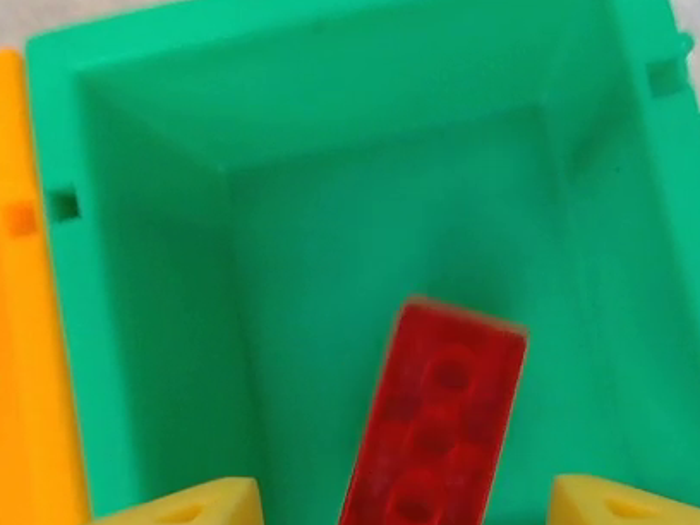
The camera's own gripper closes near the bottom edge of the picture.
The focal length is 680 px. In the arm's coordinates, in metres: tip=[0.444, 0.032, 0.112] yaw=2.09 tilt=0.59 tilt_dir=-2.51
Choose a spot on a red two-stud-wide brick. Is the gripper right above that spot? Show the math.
Red two-stud-wide brick: pixel (429, 448)
Where the gripper would land: (418, 454)
Gap right in the picture ≈ 0.002 m
Gap up in the picture ≈ 0.001 m
Picture right, in the arm's axes = (cos(yaw), sin(yaw)) = (cos(2.09), sin(2.09)) = (-0.496, 0.868)
Picture up, in the arm's axes = (-sin(yaw), cos(yaw)) = (-0.868, -0.496)
Move = gap right × picture right + gap up × picture up = 0.002 × (-0.496, 0.868) + 0.001 × (-0.868, -0.496) = (-0.002, 0.001) m
Target = tip + move = (0.444, 0.032) + (-0.002, 0.001) = (0.442, 0.033) m
Distance to move = √((-0.002)² + 0.001²) = 0.002 m
Lined up (within 0.02 m)? 0.002 < 0.02, so yes
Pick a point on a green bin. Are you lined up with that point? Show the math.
Green bin: pixel (160, 290)
Where the gripper would land: (418, 454)
Gap right in the picture ≈ -0.055 m
Gap up in the picture ≈ 0.034 m
Picture right, in the arm's axes = (cos(yaw), sin(yaw)) = (cos(2.09), sin(2.09)) = (-0.496, 0.868)
Picture up, in the arm's axes = (-sin(yaw), cos(yaw)) = (-0.868, -0.496)
Move = gap right × picture right + gap up × picture up = -0.055 × (-0.496, 0.868) + 0.034 × (-0.868, -0.496) = (-0.002, -0.065) m
Target = tip + move = (0.444, 0.032) + (-0.002, -0.065) = (0.442, -0.033) m
Distance to move = √((-0.002)² + (-0.065)²) = 0.065 m
Lined up (within 0.02 m)? 0.065 ≥ 0.02, so no
